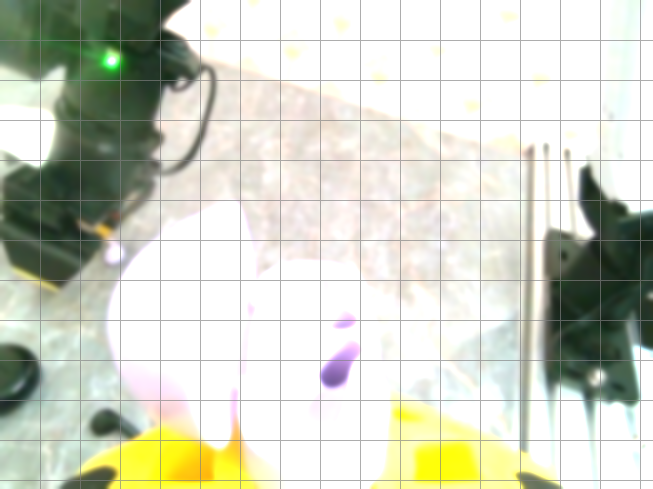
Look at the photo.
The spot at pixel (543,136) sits 66.6 centimetres from the camera.
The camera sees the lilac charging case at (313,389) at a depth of 6.8 centimetres.
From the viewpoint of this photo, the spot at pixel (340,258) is 43.2 centimetres away.
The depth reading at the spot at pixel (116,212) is 30.7 centimetres.
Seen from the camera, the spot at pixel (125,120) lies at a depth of 27.2 centimetres.
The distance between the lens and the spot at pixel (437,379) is 35.5 centimetres.
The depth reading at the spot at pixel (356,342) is 7.1 centimetres.
